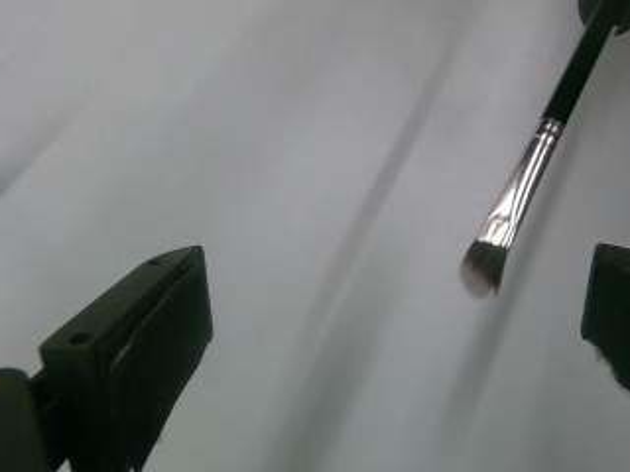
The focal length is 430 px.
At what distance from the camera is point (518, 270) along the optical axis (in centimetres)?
17.9

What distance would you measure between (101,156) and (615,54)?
28.2cm

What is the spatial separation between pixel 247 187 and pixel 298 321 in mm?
70

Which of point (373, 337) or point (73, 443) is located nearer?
point (73, 443)

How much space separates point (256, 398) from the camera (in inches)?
6.56

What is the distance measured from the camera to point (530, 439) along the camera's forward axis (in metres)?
0.152

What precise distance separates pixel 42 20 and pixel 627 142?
33.2 cm

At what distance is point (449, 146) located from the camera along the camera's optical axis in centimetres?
20.9

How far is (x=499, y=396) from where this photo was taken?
0.159 m

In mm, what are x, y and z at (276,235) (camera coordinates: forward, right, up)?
(195, -17, 0)

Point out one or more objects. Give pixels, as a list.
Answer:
- brush [528,177]

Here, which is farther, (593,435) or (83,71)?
(83,71)

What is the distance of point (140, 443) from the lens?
0.070 m

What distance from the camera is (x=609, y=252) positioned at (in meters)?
0.082

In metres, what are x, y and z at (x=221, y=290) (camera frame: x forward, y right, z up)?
(0.186, -0.039, -0.023)

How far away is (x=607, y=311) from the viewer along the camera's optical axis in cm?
8.2

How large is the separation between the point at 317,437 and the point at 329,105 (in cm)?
15.8

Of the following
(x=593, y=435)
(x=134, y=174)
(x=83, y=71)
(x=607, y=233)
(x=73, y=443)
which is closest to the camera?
(x=73, y=443)
